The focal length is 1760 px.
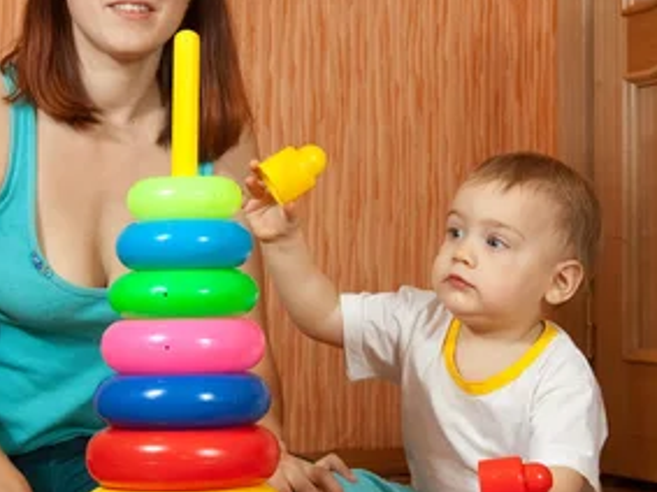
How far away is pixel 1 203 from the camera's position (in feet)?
5.72

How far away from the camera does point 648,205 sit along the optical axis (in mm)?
2801

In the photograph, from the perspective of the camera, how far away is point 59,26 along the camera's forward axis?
5.99 feet

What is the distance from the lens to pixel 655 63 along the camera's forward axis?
2763 millimetres

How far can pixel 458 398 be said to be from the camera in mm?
1771

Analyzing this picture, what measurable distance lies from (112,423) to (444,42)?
1669 mm

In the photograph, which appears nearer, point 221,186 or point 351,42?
point 221,186

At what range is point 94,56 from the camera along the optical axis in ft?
5.93

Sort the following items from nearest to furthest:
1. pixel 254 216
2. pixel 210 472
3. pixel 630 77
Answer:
pixel 210 472 → pixel 254 216 → pixel 630 77

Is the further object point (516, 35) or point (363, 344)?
point (516, 35)

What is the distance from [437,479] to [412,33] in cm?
127

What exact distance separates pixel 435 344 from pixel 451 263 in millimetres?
106

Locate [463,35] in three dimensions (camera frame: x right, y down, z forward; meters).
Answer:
(0.23, -0.36, 2.98)

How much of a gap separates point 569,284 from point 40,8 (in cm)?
62

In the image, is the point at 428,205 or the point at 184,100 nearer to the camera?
the point at 184,100

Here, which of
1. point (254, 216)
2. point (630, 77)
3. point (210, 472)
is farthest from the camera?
point (630, 77)

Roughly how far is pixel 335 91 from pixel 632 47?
0.49 metres

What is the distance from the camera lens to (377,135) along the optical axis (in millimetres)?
2913

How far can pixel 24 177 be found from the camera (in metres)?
1.74

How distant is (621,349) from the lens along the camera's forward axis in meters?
2.85

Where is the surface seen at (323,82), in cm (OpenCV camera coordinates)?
(-1, -27, 288)

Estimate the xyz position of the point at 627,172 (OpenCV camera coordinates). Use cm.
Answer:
(48, -12, 284)

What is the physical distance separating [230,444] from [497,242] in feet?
1.63
